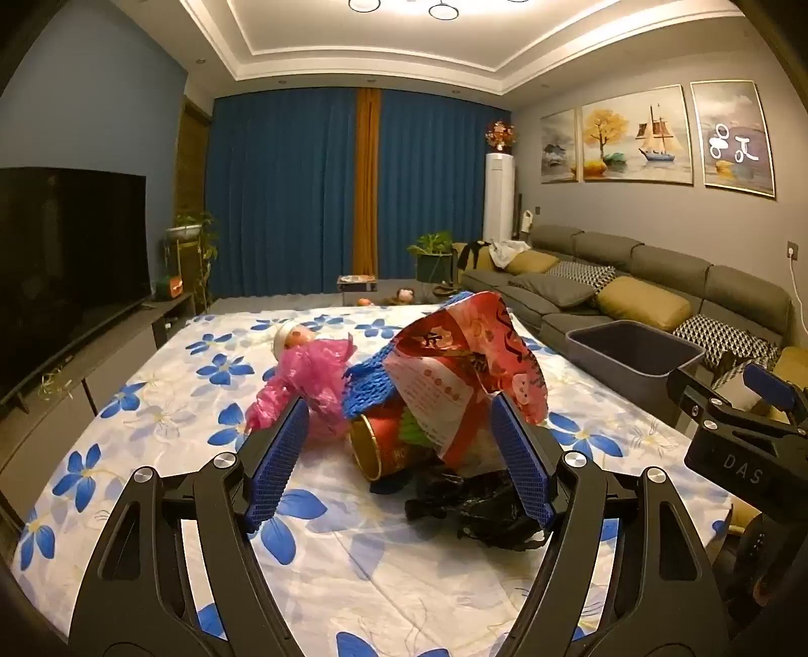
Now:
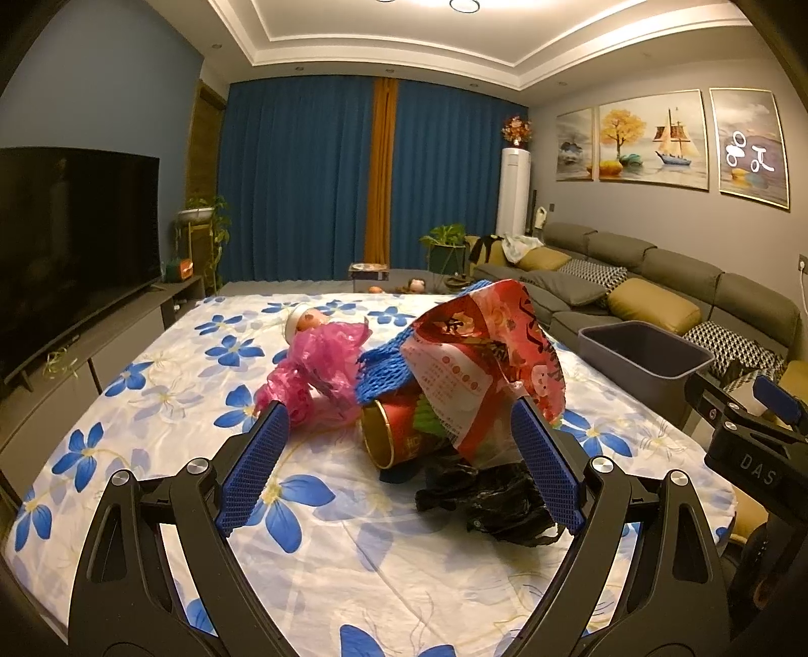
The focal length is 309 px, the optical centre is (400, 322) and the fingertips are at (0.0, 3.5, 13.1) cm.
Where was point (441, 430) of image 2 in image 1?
[426, 441]
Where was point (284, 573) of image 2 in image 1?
[281, 584]
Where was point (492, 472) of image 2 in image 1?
[479, 480]
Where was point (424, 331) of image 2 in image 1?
[404, 346]
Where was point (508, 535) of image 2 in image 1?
[498, 541]
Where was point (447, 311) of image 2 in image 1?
[425, 326]
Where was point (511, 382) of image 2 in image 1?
[491, 392]
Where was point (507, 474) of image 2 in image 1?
[494, 481]
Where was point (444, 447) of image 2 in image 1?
[431, 457]
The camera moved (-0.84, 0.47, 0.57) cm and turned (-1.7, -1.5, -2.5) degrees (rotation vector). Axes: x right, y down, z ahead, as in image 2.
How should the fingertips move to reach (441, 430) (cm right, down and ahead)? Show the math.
In image 1: (426, 441)
Lens distortion: small
Without the rotation = (426, 441) rotated by (1.7, 1.5, 2.5) degrees = (429, 432)
Parallax in x = 429 − 441 = -12 px
Pixels from centre = 429 − 400 = 29 px
Depth = (focal length × move right − pixels from centre × move ahead) ÷ parallax = (309 × (-0.84) − 29 × 0.57) ÷ (-12) = (-259.56 − 16.53) ÷ (-12) = -276.09 ÷ (-12) = 23.0 cm
Right of the camera ≈ 3.2 cm
Down from the camera ≈ 8.5 cm
From the fingertips = (right, down, depth) − fingertips = (3.2, 8.5, 23.0) − (0.0, 3.5, 13.1) = (3.2, 5.0, 9.9) cm
Between the fingers? no
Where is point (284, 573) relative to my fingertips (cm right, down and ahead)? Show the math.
In image 1: (281, 584)
Lens distortion: too large to triangulate
Depth by eye ≈ 14.5 cm
Right of the camera ≈ -7.9 cm
Down from the camera ≈ 17.0 cm
From the fingertips = (right, down, depth) − fingertips = (-7.9, 17.0, 14.5) − (0.0, 3.5, 13.1) = (-7.9, 13.5, 1.4) cm
Between the fingers? no
